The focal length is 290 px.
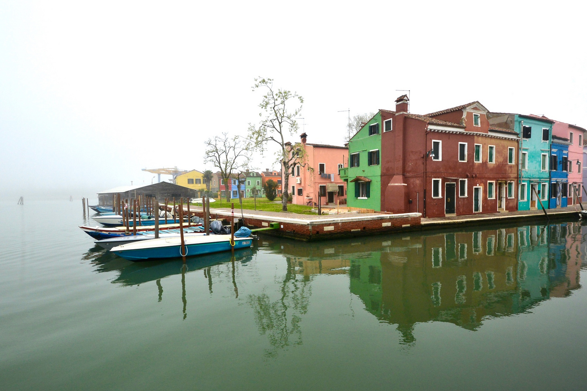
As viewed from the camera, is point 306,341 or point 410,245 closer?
point 306,341

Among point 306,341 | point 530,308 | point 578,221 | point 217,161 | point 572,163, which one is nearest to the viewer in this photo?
point 306,341

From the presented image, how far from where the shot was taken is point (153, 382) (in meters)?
4.44

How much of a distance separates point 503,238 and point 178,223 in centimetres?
2131

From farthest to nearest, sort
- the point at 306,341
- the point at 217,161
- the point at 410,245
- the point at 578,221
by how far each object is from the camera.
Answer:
1. the point at 217,161
2. the point at 578,221
3. the point at 410,245
4. the point at 306,341

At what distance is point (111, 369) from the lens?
4.81 metres

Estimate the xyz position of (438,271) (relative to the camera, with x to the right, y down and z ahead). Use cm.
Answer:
(511, 268, 1005)

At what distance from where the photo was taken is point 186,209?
31.7 meters

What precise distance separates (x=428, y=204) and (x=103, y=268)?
789 inches

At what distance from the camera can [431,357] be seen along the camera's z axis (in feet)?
15.8

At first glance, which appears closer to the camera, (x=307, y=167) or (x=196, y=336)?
(x=196, y=336)

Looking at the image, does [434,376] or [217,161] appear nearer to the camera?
[434,376]

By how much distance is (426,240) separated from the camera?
52.9 ft

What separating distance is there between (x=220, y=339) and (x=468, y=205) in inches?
907

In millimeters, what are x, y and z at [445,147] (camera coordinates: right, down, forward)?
(11331, -3563, 21369)

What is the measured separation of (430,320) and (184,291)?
22.6 feet

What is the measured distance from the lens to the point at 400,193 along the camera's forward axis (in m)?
20.7

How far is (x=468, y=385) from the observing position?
13.5 ft

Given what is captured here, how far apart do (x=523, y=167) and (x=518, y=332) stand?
2683 cm

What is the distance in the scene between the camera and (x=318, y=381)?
14.1 feet

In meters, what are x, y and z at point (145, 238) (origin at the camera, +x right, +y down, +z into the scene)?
(-7.80, 2.29, 15.13)

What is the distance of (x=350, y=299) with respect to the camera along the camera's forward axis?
763 cm

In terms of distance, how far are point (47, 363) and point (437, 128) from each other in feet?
74.9
